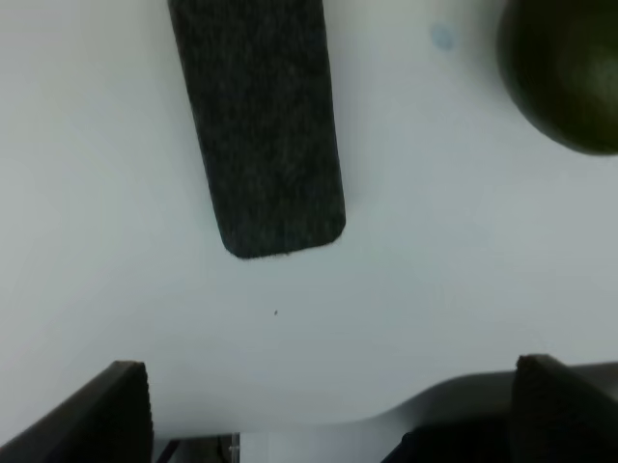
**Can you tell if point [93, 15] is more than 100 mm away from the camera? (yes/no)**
Yes.

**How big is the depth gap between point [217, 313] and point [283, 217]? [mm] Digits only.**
41

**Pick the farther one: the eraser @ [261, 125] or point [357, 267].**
point [357, 267]

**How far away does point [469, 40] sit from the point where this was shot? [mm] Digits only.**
226

